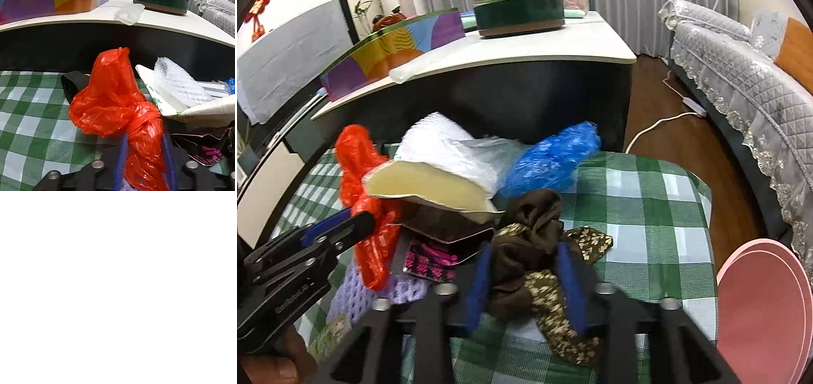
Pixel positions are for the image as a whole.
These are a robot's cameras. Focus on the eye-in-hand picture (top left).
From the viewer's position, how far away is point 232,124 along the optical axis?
139 mm

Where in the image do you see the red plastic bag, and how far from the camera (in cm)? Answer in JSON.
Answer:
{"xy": [116, 95], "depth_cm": 12.8}

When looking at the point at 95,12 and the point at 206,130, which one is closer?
the point at 206,130

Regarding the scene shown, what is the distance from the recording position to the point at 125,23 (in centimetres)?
17.9

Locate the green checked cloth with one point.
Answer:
[7, 125]

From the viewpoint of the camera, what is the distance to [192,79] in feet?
0.50

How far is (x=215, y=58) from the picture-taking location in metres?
0.21

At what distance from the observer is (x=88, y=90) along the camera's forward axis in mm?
135

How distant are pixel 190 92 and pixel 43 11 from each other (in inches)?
10.63

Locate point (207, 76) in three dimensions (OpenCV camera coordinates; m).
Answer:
(0.162, -0.035, 0.236)

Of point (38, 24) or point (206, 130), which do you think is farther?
point (38, 24)

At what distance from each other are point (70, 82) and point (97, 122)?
0.09 m

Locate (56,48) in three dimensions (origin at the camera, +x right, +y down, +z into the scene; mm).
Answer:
(-103, -76, 227)

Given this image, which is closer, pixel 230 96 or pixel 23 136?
pixel 230 96

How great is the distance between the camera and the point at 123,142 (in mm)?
106

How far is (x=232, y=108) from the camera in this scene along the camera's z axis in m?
0.09

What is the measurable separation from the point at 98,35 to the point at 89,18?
0.03 metres

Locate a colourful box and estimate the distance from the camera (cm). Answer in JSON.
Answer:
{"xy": [48, 1], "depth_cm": 20.4}

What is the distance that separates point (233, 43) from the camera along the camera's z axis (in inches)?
7.67

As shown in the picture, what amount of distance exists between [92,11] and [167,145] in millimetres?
245
